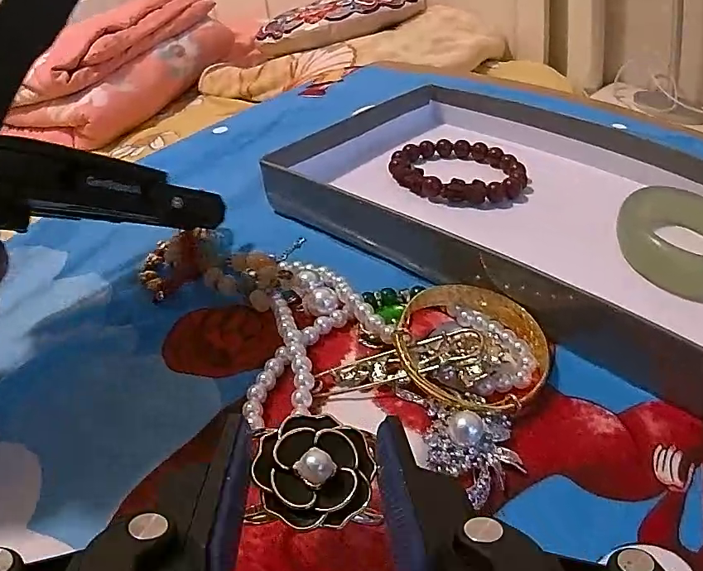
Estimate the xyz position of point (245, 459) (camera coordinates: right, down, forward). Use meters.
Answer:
(-0.020, 0.034, 0.095)

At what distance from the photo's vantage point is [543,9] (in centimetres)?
92.8

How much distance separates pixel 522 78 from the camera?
0.912m

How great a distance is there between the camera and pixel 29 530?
0.483 feet

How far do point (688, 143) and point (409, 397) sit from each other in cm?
31.5

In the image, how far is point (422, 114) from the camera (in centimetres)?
37.3

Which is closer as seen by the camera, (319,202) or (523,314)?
(523,314)

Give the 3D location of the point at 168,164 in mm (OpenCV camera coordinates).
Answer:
(-141, -96, 372)

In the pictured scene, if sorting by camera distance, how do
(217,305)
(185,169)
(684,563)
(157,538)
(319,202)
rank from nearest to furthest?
1. (157,538)
2. (684,563)
3. (217,305)
4. (319,202)
5. (185,169)

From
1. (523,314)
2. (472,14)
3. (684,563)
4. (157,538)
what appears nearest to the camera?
(157,538)

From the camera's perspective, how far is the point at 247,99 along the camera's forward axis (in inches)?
40.61

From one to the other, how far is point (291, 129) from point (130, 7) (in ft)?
3.286

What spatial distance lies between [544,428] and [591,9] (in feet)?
3.273

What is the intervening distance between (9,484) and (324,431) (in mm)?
148

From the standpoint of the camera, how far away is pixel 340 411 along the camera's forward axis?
7.14 inches

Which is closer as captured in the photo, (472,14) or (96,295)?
(96,295)

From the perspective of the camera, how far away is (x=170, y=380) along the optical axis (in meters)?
0.204

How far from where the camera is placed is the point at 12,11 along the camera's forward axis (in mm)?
135

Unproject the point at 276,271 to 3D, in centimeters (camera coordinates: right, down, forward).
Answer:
(-3.5, -0.7, 23.5)

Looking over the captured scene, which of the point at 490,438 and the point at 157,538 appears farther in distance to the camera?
the point at 490,438

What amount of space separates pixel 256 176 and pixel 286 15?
875 mm

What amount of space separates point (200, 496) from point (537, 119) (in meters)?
0.327

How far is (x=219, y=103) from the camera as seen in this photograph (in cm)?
104.0
